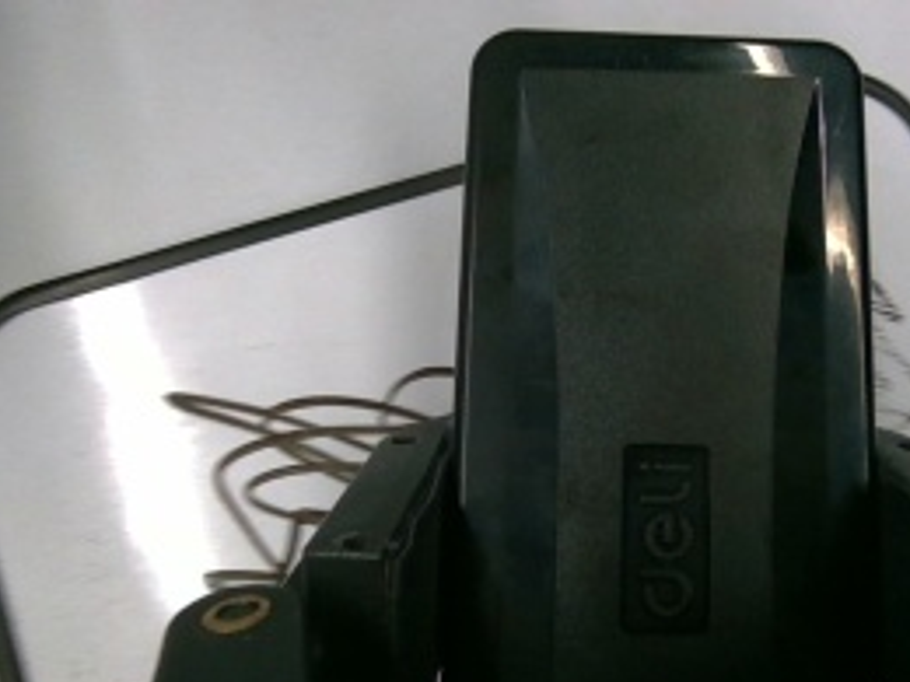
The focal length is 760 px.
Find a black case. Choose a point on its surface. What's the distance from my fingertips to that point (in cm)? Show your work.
Where the fingertips would meet: at (629, 463), depth ≈ 11.2 cm
Black case: at (659, 680), depth ≈ 7.6 cm
Forward = object depth - fingertip depth = 7.6 - 11.2 = -3.6 cm
Right of the fingertips ≈ 0.0 cm
Down from the fingertips ≈ 2.0 cm
Distance = √(forward² + right² + down²) = √((-3.6)² + 0.0² + 2.0²) = 4.1 cm
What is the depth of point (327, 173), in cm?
12.1
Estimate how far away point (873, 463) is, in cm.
8.0
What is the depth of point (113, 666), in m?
0.105
